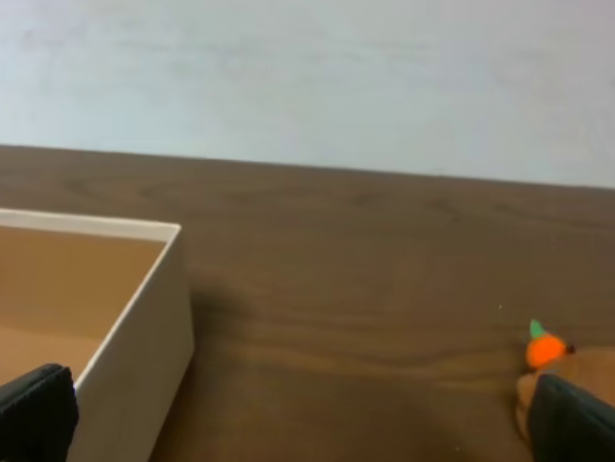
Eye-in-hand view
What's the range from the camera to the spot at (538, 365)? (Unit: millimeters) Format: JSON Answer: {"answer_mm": 296}
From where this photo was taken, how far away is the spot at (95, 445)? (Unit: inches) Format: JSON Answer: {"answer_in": 7}
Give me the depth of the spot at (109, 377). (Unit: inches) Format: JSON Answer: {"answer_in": 8}
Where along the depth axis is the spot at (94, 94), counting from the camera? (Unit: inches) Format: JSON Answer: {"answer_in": 23}
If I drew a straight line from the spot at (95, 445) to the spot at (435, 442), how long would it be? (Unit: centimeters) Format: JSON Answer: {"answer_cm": 19}
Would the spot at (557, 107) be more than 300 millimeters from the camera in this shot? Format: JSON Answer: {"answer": true}
